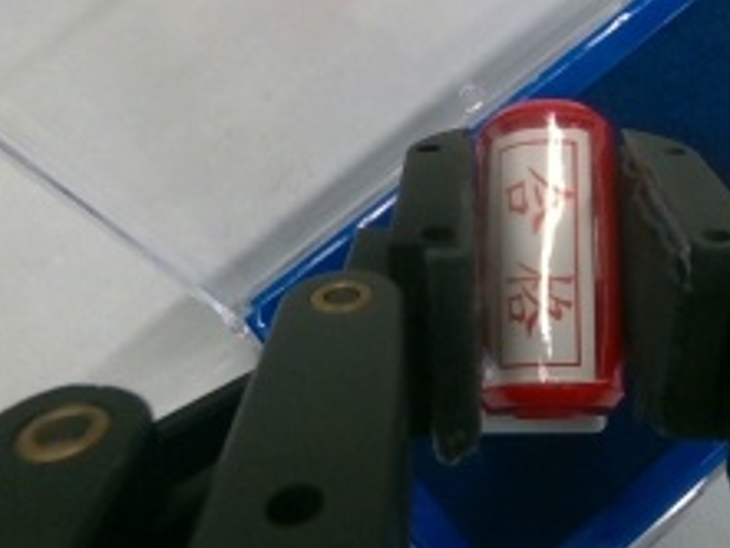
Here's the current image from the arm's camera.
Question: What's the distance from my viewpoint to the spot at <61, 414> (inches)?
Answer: Approximately 2.8 in.

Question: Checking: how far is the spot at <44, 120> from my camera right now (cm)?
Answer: Close to 19.0 cm.

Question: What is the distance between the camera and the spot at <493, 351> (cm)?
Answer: Looks like 10.2 cm.

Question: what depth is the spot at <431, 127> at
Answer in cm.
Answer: About 16.8 cm.

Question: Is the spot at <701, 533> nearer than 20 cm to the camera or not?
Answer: Yes.

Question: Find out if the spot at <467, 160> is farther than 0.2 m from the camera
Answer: No.

